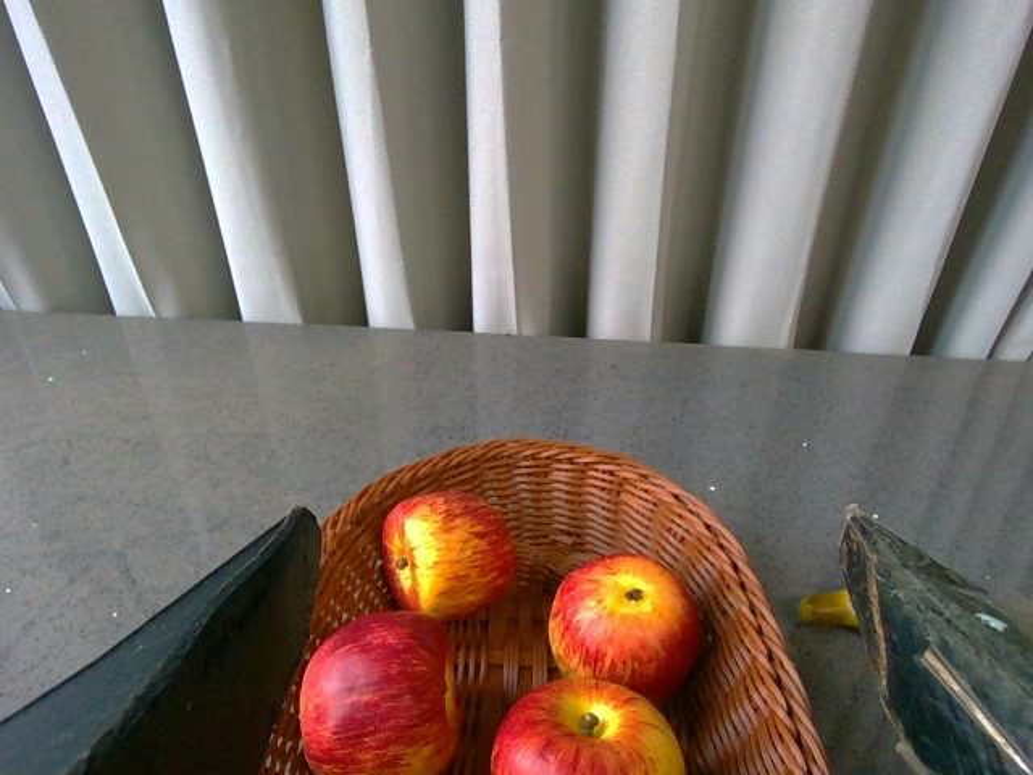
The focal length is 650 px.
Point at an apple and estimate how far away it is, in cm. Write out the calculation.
Position in the image: (378, 711)
Opposite edges: (301, 693), (454, 693)
Size in the image = 454 - 301 = 153 px
Actual size ≈ 6.0 cm
Depth = focal length · actual size / size in the image = 650 · 6.0 / 153 = 25.5 cm
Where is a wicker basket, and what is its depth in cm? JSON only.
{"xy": [575, 504], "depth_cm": 39.9}
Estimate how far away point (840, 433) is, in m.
0.540
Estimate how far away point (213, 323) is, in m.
0.720
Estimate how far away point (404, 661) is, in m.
0.248
